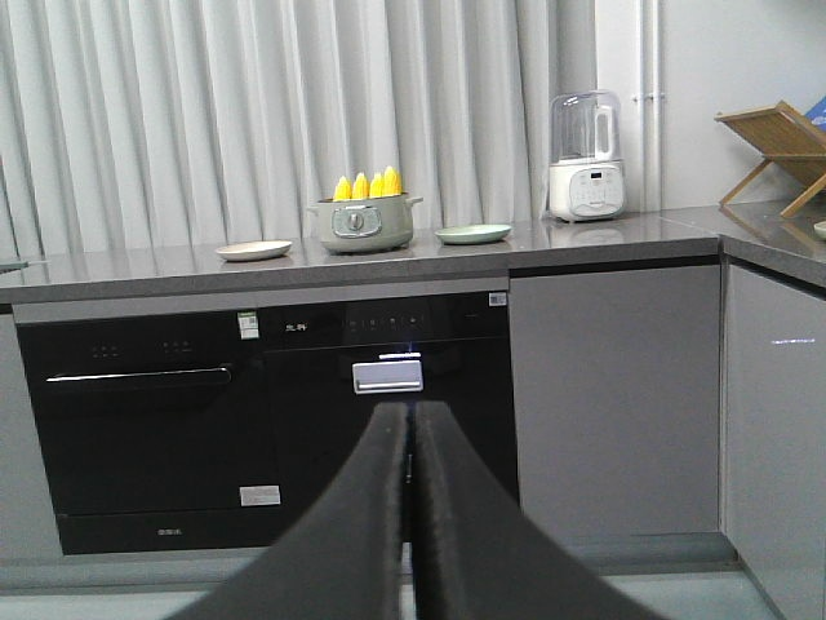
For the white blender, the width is 21 cm.
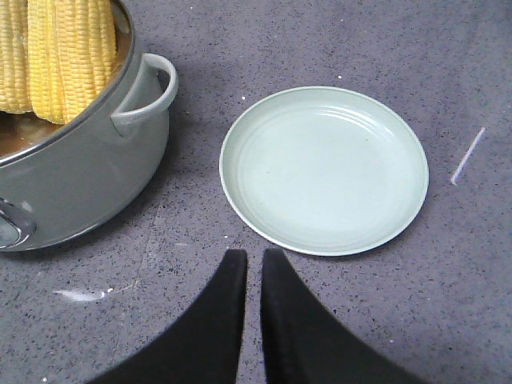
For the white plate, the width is 19 cm.
